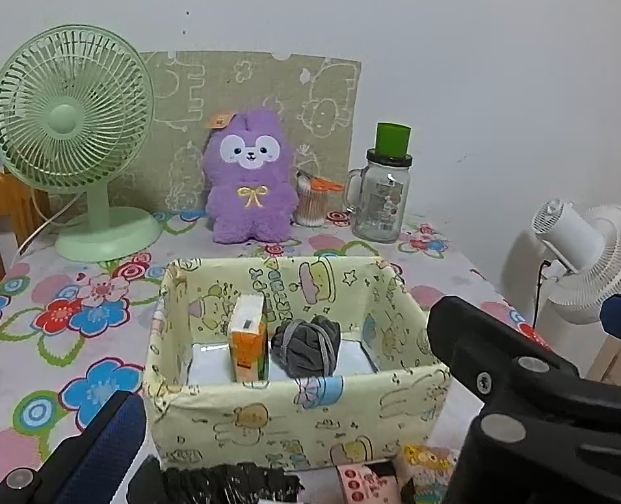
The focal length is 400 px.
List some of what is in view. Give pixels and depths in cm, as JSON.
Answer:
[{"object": "purple plush", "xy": [248, 180], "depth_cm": 57.5}, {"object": "orange tissue pack", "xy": [248, 339], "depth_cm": 28.1}, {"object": "green lid", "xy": [393, 141], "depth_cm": 57.9}, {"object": "small swab jar", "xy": [310, 203], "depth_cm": 65.3}, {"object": "green desk fan", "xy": [70, 138], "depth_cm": 39.2}, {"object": "yellow cartoon-print fabric box", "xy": [298, 423], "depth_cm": 22.6}]

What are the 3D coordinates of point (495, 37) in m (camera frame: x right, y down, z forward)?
(0.366, -0.437, 0.657)

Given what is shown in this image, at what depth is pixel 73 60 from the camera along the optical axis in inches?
14.16

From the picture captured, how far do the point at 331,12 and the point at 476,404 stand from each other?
0.621 metres

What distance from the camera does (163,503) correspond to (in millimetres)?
187

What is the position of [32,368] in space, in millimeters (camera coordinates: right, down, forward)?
(-275, 110, 313)

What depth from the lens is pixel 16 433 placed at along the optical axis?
242 mm

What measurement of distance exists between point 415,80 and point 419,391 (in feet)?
2.008

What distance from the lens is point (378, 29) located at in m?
0.621

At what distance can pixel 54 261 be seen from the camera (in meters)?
0.499

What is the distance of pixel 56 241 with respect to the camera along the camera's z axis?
0.533 m

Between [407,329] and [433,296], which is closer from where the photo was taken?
[407,329]

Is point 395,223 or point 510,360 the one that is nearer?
point 510,360

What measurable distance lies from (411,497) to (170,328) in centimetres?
20.4

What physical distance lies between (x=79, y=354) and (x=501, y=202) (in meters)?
0.849

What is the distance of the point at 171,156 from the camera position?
0.651m

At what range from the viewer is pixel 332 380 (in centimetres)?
21.8

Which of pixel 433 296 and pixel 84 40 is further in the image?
pixel 433 296
